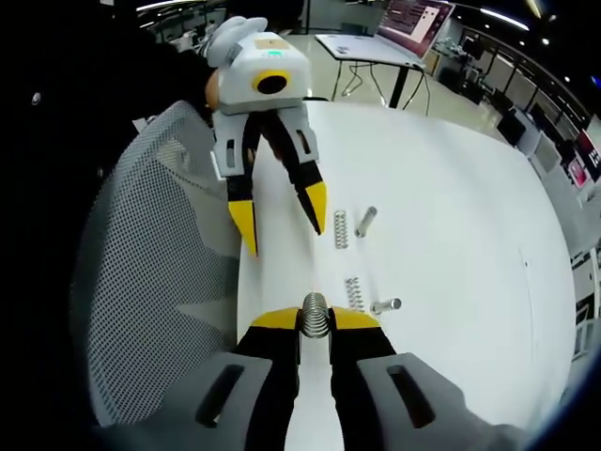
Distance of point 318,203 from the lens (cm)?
roughly 18.2 cm
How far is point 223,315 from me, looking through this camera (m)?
roughly 0.225 m
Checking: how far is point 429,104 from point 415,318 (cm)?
roughly 290.5 cm
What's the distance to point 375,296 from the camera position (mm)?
roughly 226 mm
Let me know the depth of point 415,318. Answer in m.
roughly 0.209 m
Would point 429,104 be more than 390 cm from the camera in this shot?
no
